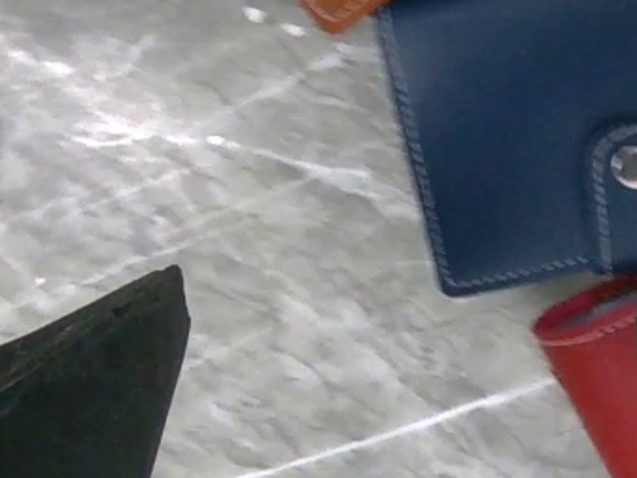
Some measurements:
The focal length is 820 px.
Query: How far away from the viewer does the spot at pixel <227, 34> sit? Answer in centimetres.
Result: Around 21.6 cm
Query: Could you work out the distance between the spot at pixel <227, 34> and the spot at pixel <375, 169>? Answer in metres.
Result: Around 0.052 m
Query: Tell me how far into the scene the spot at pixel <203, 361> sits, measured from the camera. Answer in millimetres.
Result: Around 249 mm
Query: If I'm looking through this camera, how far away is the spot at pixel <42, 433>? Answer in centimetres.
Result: Around 10.2 cm
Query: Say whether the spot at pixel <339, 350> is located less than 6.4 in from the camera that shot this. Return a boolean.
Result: False
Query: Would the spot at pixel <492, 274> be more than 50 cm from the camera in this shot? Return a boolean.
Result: False
